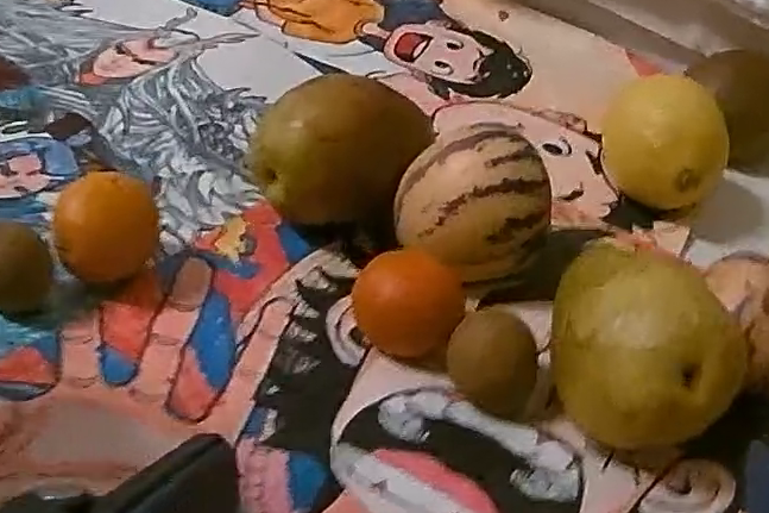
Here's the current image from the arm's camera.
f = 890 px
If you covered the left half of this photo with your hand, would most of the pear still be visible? Yes.
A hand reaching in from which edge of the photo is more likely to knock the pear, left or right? Right.
